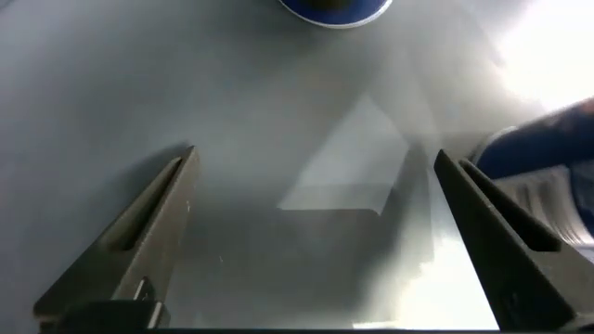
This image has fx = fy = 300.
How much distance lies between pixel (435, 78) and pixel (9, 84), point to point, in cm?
Close to 20.4 cm.
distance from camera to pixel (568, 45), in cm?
It's roughly 15.6 cm from the lens.
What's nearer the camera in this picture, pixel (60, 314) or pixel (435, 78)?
Looks like pixel (60, 314).
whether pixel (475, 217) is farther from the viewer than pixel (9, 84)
nope
